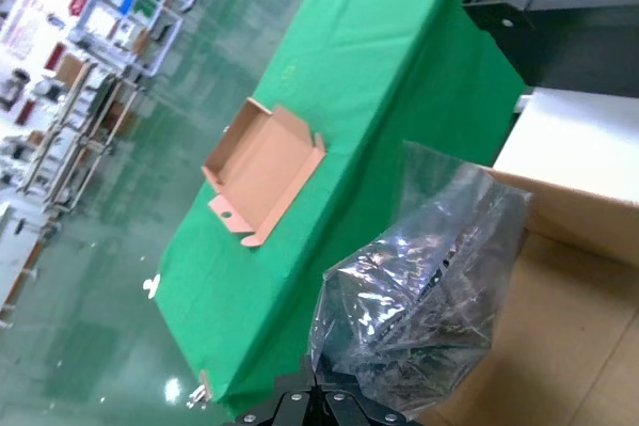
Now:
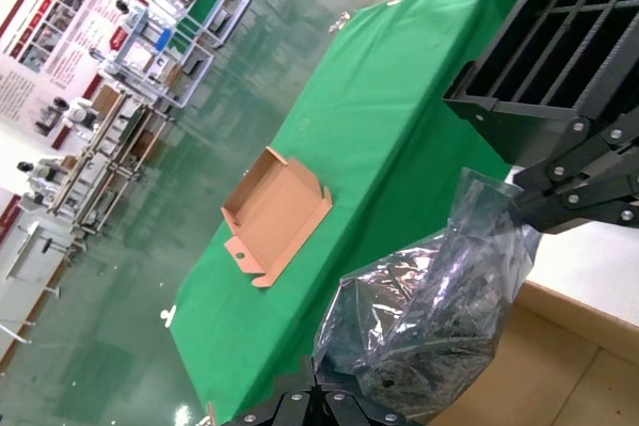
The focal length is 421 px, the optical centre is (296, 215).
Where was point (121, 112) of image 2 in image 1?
[87, 83]
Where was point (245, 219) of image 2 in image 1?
[229, 177]
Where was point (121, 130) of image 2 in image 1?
[88, 102]
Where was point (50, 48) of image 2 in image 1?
[4, 15]
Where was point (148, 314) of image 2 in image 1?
[131, 289]
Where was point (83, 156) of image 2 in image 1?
[50, 131]
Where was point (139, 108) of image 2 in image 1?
[106, 77]
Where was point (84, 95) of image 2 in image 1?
[46, 66]
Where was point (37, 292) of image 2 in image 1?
[14, 274]
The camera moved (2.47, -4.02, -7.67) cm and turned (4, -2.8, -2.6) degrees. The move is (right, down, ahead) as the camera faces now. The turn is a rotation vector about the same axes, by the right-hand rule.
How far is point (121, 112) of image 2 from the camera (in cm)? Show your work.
Match in image 1: (87, 83)
Lens distortion: small
Without the rotation = (87, 83) rotated by (-4, 2.8, 2.6) degrees = (121, 109)
Disparity in y = 109 − 112 = -3 px, too small to triangulate
Estimated depth ≈ 648.1 cm
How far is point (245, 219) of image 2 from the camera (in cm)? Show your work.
Match in image 1: (229, 177)
Lens distortion: small
Without the rotation = (229, 177) rotated by (-4, 2.8, 2.6) degrees = (251, 204)
Disparity in y = 204 − 219 = -15 px
Pixels from centre = 204 − 215 = -11 px
Depth = (focal length × move down − pixels from centre × move ahead) ÷ disparity = (421 × (-4.02) − (-11) × (-7.67)) ÷ (-15) = (-1692.42 − 84.37) ÷ (-15) = -1776.79 ÷ (-15) = 118.5 cm
